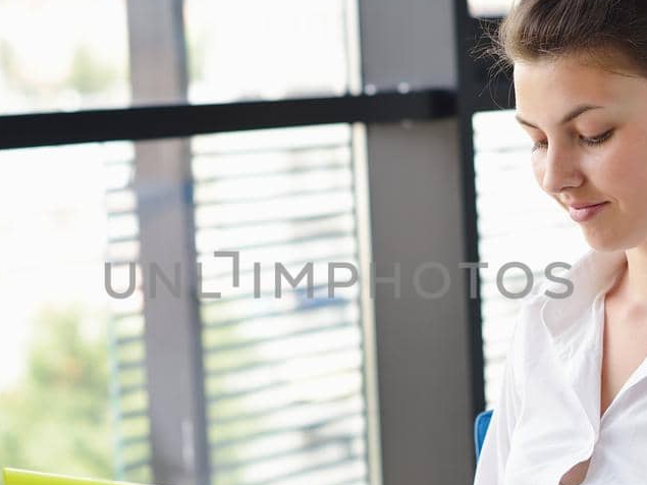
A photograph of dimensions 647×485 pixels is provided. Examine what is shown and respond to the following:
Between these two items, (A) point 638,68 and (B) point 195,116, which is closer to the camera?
(A) point 638,68

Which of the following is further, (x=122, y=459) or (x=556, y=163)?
(x=122, y=459)

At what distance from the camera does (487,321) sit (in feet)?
10.1

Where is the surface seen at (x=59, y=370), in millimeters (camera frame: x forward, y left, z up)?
(2642, 435, -211)

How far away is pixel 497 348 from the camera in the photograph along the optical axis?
10.3 feet

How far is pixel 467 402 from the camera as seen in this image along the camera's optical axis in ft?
9.16

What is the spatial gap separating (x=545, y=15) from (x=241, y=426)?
3.81 feet

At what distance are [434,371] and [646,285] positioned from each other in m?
0.90

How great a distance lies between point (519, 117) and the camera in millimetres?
1952

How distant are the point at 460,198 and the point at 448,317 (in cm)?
22

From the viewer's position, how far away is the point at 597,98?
6.18ft

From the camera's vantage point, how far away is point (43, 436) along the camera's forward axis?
104 inches

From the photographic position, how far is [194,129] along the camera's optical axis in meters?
2.51

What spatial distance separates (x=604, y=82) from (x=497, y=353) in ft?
4.32

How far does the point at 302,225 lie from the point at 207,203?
20 centimetres

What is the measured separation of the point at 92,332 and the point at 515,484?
37.3 inches

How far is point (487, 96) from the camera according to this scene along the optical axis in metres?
2.79

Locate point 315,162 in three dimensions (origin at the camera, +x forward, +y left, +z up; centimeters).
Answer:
(290, 1, 14)

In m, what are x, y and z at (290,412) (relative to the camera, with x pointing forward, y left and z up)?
(2.89, 0.06, -0.31)

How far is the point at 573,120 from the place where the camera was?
74.8 inches

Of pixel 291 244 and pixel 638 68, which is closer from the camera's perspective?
pixel 638 68
